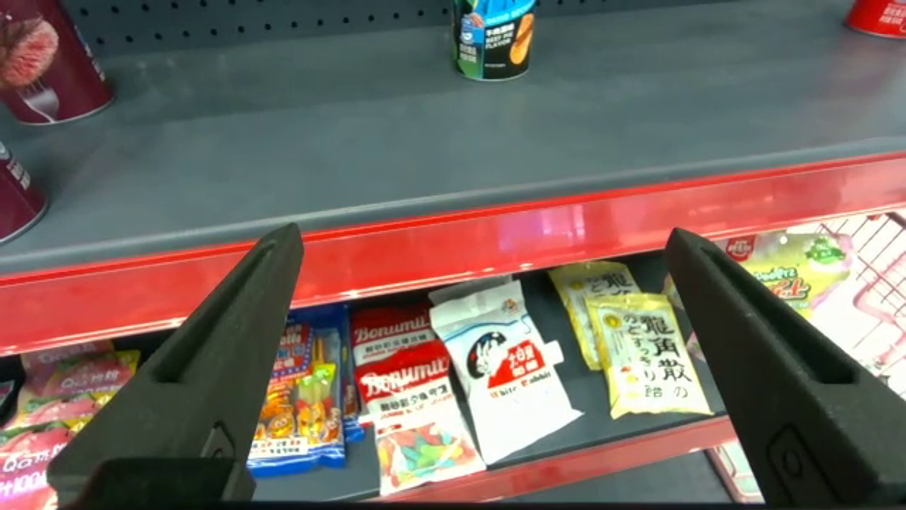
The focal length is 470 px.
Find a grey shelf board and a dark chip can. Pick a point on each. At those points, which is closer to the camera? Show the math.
Grey shelf board: pixel (425, 135), depth: about 31.7 cm
Dark chip can: pixel (493, 36), depth: about 35.4 cm
Comparison: 31.7 < 35.4
Closer to the camera: grey shelf board
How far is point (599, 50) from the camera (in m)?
0.43
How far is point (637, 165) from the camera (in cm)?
28.4
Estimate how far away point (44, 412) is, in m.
0.60
